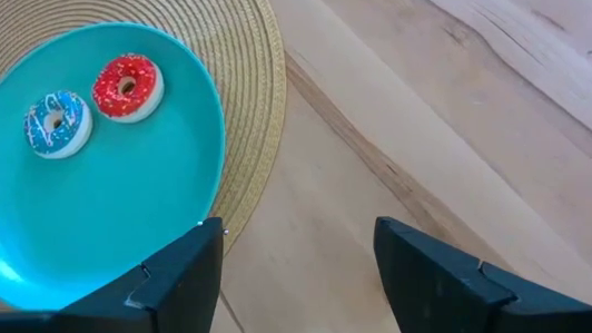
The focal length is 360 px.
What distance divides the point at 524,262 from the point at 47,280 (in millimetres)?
285

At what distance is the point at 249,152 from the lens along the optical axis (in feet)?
0.774

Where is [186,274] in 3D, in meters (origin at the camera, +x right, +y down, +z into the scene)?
(-0.022, 0.022, 0.070)

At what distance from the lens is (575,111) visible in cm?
21.8

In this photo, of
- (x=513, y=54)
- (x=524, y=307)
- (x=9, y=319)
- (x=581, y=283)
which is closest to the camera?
(x=9, y=319)

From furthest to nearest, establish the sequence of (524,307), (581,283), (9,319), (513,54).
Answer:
(513,54) → (581,283) → (524,307) → (9,319)

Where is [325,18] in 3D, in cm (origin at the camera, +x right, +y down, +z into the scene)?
(2.0, -10.4, 26.0)

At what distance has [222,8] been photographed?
0.893ft

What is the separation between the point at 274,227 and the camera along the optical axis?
0.728 feet

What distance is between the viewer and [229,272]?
0.713 feet

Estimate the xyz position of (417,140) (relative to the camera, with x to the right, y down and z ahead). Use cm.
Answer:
(7.3, -1.5, 22.6)

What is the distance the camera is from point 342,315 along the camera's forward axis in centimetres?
20.3

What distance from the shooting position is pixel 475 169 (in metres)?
0.216

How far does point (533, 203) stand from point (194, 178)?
0.198m

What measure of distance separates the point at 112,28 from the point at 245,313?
0.213m

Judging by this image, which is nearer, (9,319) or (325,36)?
(9,319)

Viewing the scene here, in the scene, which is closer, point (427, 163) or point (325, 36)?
point (427, 163)

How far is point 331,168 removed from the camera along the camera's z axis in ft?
0.748

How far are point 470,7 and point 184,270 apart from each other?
25.5cm

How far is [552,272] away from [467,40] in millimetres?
145

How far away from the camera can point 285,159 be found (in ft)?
0.764

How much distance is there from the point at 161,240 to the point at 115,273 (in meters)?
0.038

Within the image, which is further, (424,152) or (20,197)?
(20,197)
